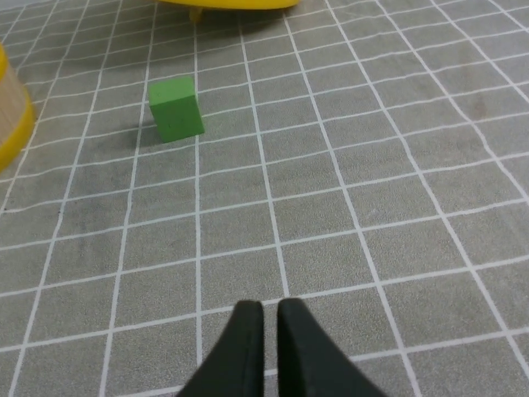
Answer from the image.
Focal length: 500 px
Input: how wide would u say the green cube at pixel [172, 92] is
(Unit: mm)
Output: 35 millimetres
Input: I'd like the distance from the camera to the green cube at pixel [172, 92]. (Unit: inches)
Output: 15.1 inches
